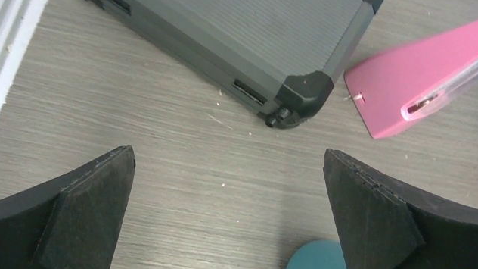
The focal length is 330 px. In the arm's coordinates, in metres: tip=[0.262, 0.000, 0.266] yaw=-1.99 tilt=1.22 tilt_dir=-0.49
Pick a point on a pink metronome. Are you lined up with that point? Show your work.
Pink metronome: pixel (408, 80)
Spot straight below the gripper: (189, 200)
Offset right in the image ≈ 0.238 m
Offset up in the image ≈ 0.129 m
Image right, in the arm's axes = (cos(yaw), sin(yaw)) = (cos(-1.99), sin(-1.99)) = (-0.407, -0.913)
Image up, in the arm's axes = (-sin(yaw), cos(yaw)) = (0.913, -0.407)
Move = offset right * image right + offset up * image up = 0.238 * (-0.407, -0.913) + 0.129 * (0.913, -0.407) = (0.021, -0.270) m
New position = tip + move = (0.262, 0.000) + (0.021, -0.270) = (0.283, -0.270) m
Length of the move = sqrt(0.021^2 + (-0.270)^2) = 0.271 m
Lined up (within 0.02 m)? 0.271 >= 0.02, so no
